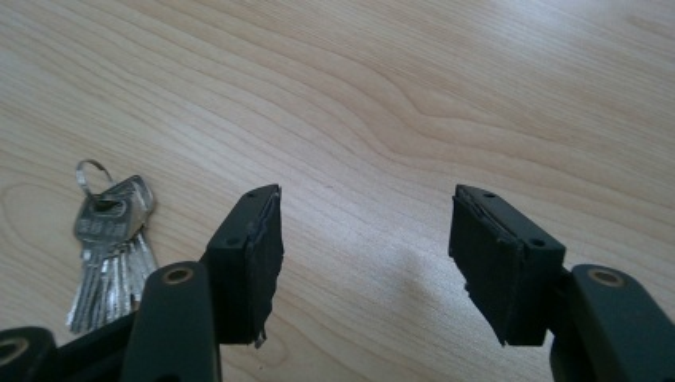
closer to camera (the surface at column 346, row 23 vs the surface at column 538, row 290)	The surface at column 538, row 290.
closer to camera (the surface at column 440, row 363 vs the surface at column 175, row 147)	The surface at column 440, row 363.
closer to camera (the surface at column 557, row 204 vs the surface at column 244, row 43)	The surface at column 557, row 204.
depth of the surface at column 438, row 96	16.6 centimeters.
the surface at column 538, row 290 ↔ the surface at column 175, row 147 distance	15.0 centimeters.
